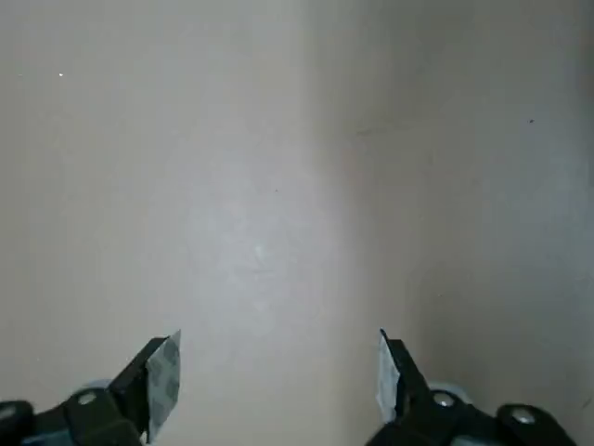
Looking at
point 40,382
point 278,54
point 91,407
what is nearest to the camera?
point 91,407

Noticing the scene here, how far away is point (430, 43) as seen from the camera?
1.291 ft

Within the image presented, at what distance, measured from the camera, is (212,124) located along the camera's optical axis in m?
0.429

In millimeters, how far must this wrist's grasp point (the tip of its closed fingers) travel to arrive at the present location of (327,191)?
303

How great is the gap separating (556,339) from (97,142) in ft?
2.095

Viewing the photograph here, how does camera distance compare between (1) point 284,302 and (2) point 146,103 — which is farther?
(1) point 284,302

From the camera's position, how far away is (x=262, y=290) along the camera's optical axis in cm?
47.7

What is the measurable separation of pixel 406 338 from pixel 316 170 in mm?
255

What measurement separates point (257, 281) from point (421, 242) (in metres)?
0.215

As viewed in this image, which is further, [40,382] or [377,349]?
[40,382]

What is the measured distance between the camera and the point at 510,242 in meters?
0.441

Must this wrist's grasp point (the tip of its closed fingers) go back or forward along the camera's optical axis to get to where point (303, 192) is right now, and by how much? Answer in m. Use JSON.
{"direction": "forward", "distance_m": 0.286}

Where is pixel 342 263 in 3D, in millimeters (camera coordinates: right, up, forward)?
(57, -45, 461)

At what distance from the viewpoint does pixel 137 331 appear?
1.654ft

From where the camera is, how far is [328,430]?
20.71 inches

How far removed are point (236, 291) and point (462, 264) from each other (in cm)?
29.3

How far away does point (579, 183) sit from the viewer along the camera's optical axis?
0.419 metres

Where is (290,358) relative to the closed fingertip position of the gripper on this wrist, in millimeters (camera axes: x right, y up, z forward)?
(-2, -130, 344)

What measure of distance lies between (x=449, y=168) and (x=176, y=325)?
411 mm

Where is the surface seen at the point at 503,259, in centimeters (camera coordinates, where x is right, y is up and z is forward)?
(25.6, -3.9, 44.7)

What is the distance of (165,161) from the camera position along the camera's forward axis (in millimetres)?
443

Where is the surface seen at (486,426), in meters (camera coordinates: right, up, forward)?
(0.049, -0.051, 0.092)

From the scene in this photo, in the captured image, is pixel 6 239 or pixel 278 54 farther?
pixel 6 239

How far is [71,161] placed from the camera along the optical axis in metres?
0.450

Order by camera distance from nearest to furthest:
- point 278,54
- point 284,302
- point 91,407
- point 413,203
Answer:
1. point 91,407
2. point 278,54
3. point 413,203
4. point 284,302

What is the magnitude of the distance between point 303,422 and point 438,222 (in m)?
0.345

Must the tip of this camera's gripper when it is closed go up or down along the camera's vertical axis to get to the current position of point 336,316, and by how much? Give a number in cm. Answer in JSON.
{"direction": "down", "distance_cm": 6.7}
